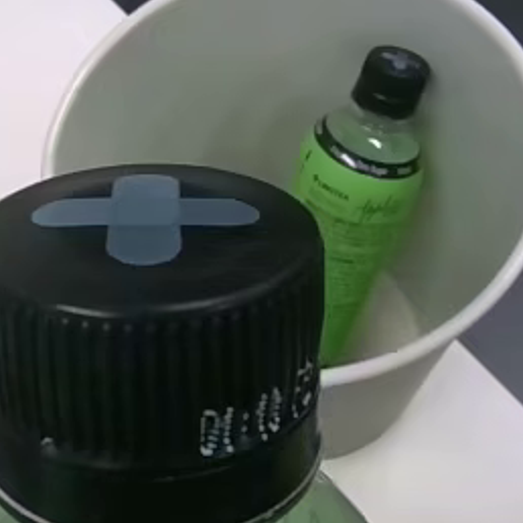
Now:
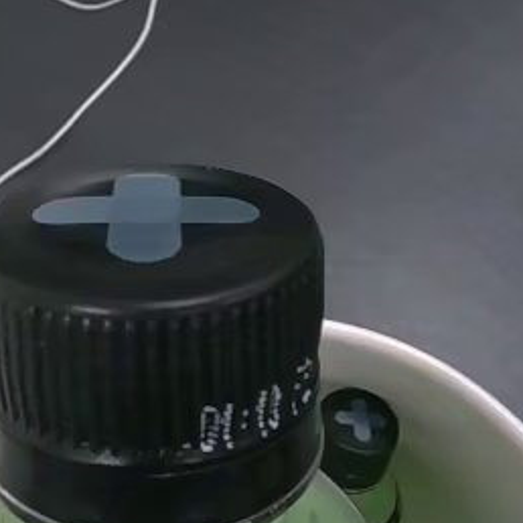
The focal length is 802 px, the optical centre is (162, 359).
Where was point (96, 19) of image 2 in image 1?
out of view
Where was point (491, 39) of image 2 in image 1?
out of view
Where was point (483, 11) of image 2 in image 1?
out of view
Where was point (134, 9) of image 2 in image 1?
out of view
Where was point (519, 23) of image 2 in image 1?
out of view
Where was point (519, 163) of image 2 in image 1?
out of view
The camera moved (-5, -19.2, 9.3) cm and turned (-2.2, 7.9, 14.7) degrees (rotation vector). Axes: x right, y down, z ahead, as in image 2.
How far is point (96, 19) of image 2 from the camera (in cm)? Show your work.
In image 1: out of view, so can't triangulate
Depth ≈ 146.6 cm
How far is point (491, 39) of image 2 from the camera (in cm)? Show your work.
In image 1: out of view, so can't triangulate
Depth ≈ 133.5 cm
